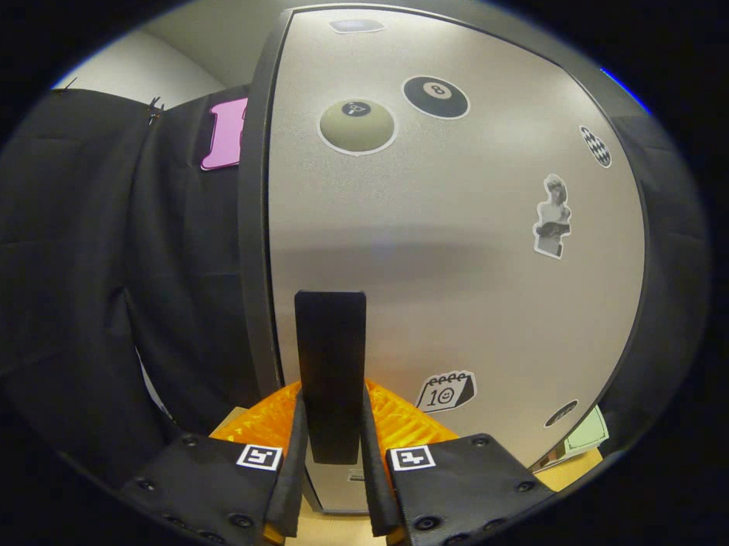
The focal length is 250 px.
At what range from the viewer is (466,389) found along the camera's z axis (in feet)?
0.484

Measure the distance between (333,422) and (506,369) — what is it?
12.8 cm

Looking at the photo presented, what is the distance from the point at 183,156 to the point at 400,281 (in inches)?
33.06

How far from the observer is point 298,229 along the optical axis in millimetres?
134

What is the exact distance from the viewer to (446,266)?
13.4cm

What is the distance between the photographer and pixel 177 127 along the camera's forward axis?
0.521m

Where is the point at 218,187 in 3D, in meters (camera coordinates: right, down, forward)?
(-0.424, -0.296, 0.596)

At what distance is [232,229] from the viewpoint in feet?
2.006

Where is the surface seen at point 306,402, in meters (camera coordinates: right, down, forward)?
(-0.028, 0.076, 0.108)

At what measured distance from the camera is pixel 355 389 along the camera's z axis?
0.109m

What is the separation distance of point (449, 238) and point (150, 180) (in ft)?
2.898

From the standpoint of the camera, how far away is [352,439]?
4.37 inches

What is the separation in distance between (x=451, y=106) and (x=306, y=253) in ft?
0.500

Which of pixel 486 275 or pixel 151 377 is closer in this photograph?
pixel 486 275

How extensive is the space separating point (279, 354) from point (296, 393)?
35 mm

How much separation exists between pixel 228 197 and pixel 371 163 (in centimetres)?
64.4

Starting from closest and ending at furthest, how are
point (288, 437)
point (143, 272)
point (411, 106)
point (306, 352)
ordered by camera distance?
1. point (288, 437)
2. point (306, 352)
3. point (411, 106)
4. point (143, 272)

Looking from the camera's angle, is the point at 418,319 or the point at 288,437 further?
the point at 418,319

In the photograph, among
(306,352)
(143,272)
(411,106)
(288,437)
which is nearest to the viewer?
(288,437)

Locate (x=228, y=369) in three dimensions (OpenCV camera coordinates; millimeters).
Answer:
(-413, 341, 627)

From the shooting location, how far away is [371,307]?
136 mm

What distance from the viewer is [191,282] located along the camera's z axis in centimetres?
57.8

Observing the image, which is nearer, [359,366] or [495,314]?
[359,366]
